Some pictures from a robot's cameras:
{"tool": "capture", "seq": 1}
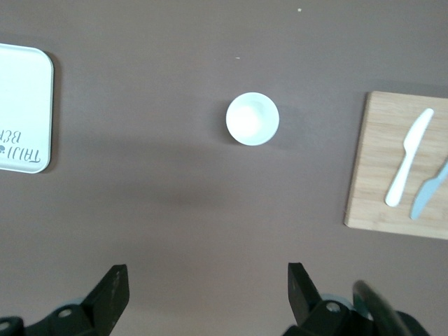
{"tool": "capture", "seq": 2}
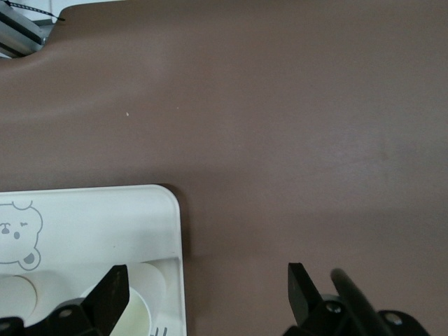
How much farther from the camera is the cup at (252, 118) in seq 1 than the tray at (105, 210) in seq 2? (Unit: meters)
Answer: 0.116 meters.
